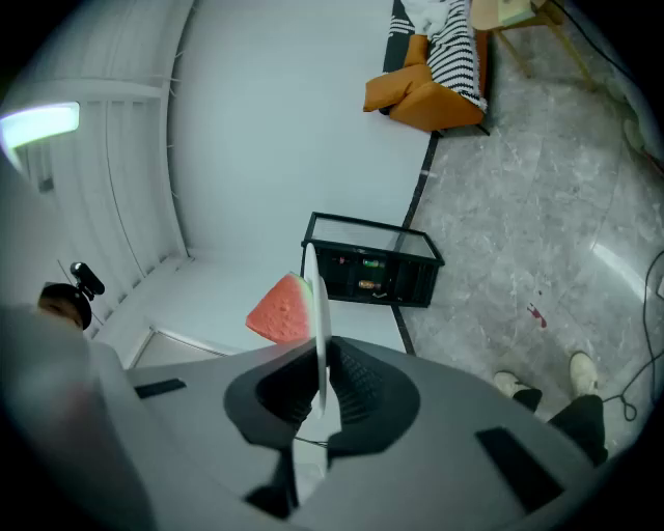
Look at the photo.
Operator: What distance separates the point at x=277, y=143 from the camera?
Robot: 113.2 cm.
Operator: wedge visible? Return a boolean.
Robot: true
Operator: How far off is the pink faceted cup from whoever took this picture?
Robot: This image doesn't seem to have a pink faceted cup in it.
